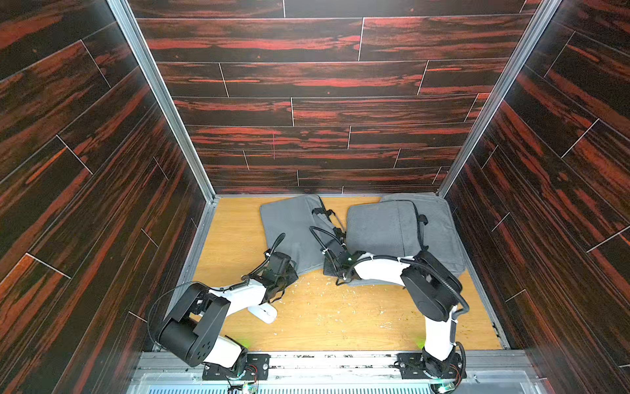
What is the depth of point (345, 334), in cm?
81.4
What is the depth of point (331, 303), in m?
0.881
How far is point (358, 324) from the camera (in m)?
0.835
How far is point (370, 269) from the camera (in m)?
0.631
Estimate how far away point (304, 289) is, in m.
0.911
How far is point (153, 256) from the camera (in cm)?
83.4
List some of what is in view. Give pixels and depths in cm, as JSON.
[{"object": "aluminium front rail", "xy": [294, 373], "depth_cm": 74.1}]
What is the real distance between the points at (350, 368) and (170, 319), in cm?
56.5
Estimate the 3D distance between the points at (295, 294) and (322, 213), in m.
0.386
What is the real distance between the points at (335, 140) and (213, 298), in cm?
74.1
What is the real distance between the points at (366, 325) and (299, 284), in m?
0.280
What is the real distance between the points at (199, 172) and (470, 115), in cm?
115.6
